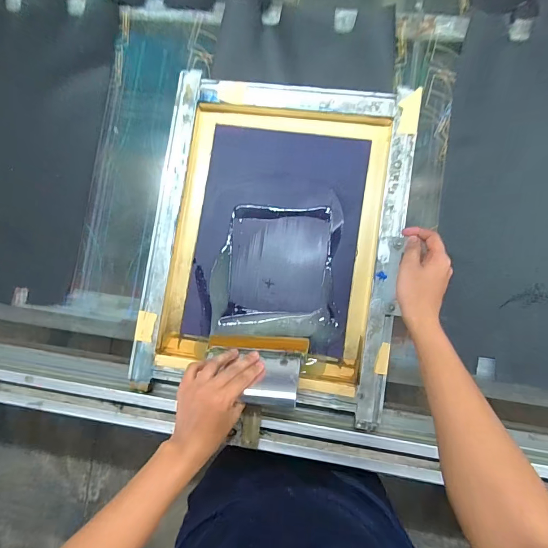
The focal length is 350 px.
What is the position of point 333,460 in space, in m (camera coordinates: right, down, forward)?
(0.089, 0.280, 0.530)

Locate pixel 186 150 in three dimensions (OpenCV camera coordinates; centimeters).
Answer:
(-14.7, -20.7, 59.6)

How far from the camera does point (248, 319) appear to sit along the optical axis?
58.1 cm

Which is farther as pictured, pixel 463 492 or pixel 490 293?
pixel 490 293

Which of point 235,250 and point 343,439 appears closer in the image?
point 343,439

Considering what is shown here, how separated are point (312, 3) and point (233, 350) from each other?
2.016 feet

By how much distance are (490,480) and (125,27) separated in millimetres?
865

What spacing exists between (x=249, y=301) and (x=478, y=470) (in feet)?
1.220

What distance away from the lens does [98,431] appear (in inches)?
56.60

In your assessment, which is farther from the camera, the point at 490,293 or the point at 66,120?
the point at 66,120

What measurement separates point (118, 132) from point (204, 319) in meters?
0.373

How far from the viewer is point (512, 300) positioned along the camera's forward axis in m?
0.560

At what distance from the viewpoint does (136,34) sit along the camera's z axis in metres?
0.650

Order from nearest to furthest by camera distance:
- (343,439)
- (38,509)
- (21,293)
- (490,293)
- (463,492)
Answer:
(463,492)
(343,439)
(490,293)
(21,293)
(38,509)

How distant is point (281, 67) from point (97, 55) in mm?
340

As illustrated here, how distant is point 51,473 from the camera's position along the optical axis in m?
1.420

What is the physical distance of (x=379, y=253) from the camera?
0.549 m

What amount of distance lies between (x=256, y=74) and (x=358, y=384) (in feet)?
1.825

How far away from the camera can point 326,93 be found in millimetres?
575

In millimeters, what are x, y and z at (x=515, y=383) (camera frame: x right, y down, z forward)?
(366, 166, 537)

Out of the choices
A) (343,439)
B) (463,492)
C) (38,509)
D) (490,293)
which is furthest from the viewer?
(38,509)

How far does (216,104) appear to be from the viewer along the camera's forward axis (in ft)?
1.966

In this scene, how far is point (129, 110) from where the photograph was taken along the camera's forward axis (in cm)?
63.9
